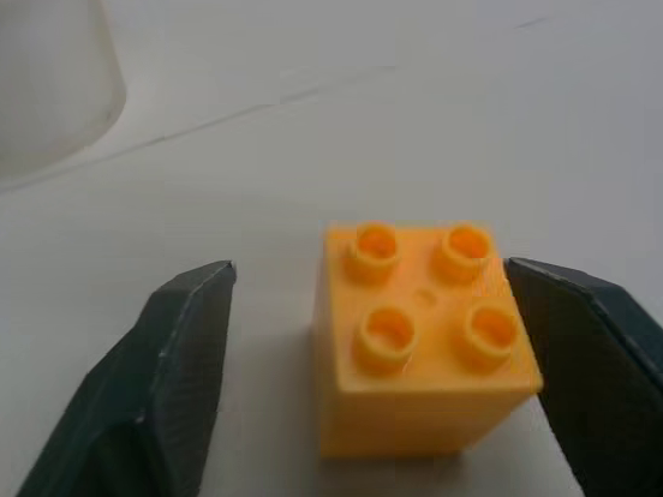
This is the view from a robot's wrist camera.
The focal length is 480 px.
(1) For this image, determine the depth of the point at (x=322, y=462). Use cm. Leave out the unit.
Solution: 9.3
(2) From the camera's point of view, is the point at (x=581, y=275) or the point at (x=66, y=102) farther away?
Solution: point at (x=66, y=102)
(3) What's the z-distance of the orange brick at (x=425, y=337) from the camera in cm? Leave out the unit.
Solution: 7.7
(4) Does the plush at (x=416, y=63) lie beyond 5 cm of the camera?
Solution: Plush not found
